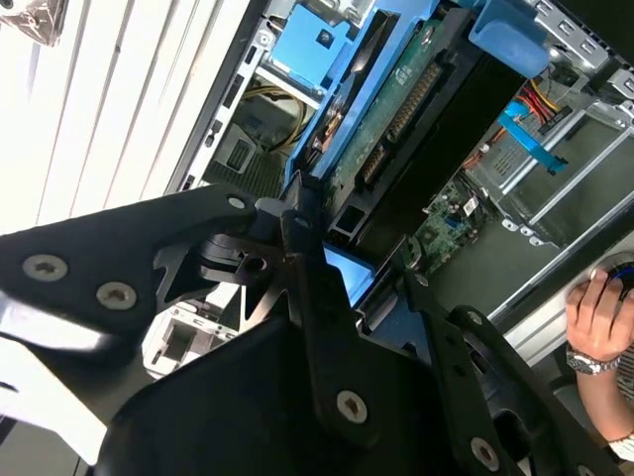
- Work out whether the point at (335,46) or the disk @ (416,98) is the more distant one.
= point at (335,46)
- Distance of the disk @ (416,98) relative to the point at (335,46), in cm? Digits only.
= 18.2
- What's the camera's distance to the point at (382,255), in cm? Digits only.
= 13.3
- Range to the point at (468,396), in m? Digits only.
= 0.079
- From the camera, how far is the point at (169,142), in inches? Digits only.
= 19.2
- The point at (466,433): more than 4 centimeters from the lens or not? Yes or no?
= yes
